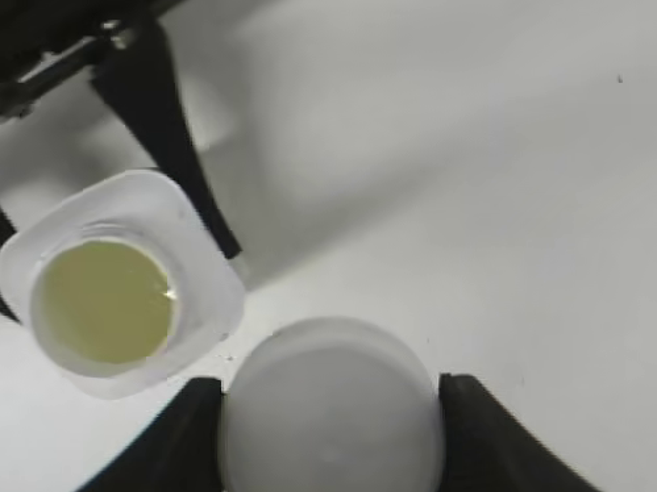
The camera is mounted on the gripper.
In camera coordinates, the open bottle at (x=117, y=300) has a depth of 16 cm.
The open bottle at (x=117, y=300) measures 5 cm across.
